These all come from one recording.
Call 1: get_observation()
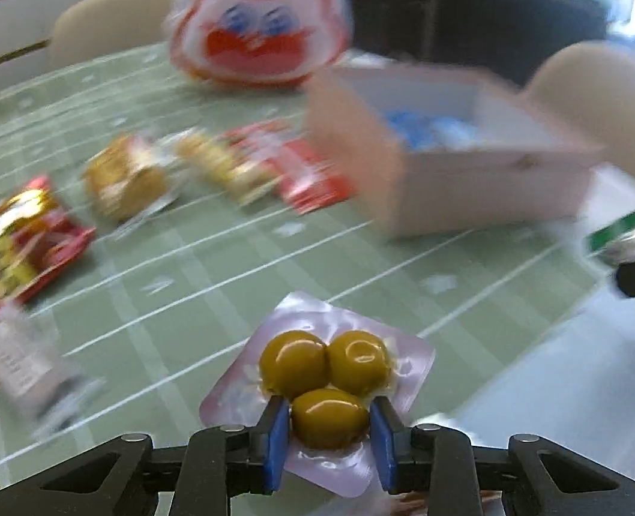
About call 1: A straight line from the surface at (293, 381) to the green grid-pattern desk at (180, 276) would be 147 mm long.
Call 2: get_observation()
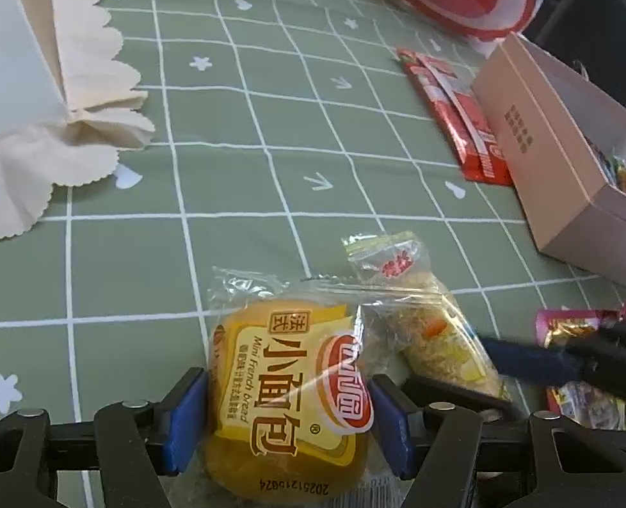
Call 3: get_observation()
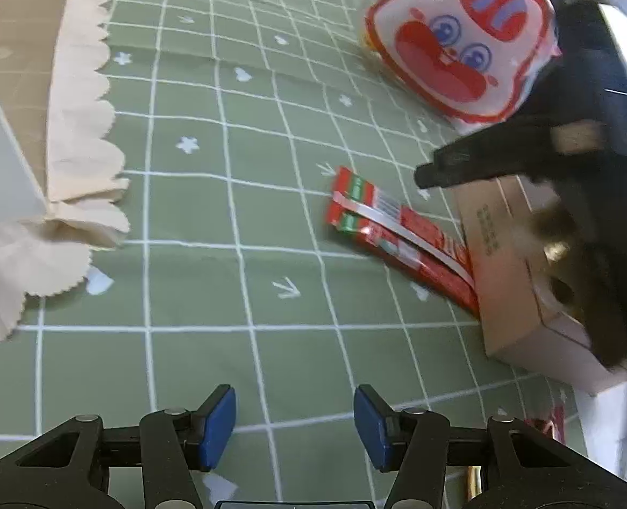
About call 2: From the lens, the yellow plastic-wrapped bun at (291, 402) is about 118 mm away.
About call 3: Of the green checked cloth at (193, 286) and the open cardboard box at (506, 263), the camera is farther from the open cardboard box.
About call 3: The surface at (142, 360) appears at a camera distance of 158 mm.
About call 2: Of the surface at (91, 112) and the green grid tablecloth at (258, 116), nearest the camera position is the surface at (91, 112).
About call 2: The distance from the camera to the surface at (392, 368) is 194 mm.
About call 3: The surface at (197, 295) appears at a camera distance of 187 mm.
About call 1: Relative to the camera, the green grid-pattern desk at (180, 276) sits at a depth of 271 mm.
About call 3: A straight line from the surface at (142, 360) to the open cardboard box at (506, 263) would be 246 mm long.
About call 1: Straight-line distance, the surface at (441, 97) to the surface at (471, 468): 445 mm.
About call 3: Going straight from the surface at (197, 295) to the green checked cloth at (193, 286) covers 5 mm.
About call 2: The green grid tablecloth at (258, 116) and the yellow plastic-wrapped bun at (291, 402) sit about 188 mm from each other.
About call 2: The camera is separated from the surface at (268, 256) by 207 mm.
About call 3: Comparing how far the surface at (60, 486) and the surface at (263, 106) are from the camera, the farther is the surface at (263, 106).
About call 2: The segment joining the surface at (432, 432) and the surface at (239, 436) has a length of 49 mm.
